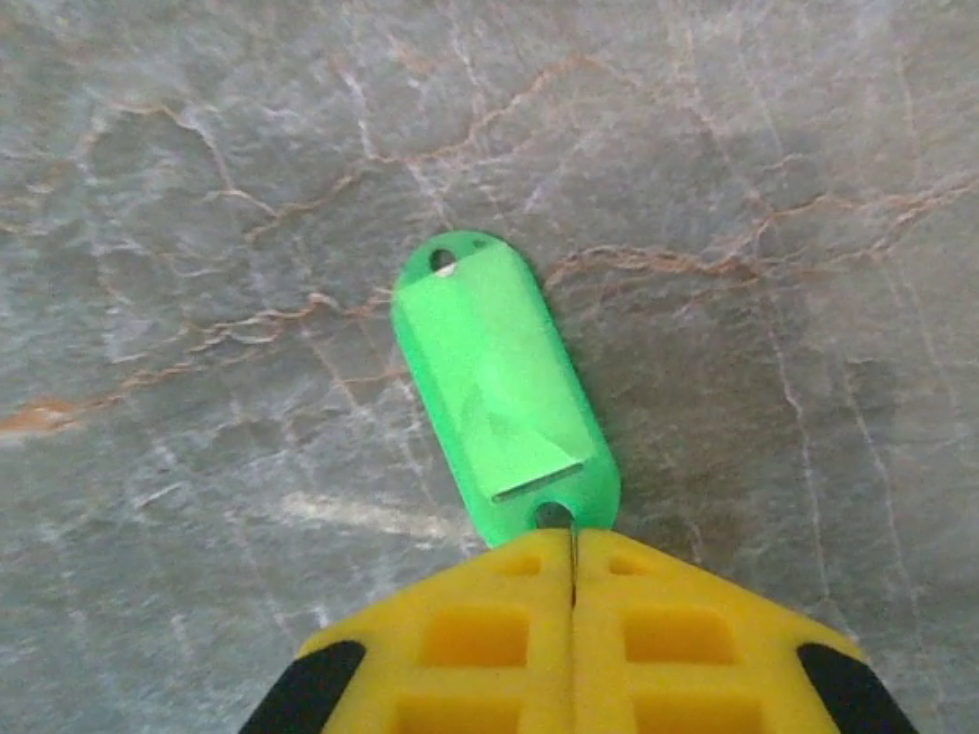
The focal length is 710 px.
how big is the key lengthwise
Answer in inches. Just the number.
1.6
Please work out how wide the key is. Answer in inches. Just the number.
0.9
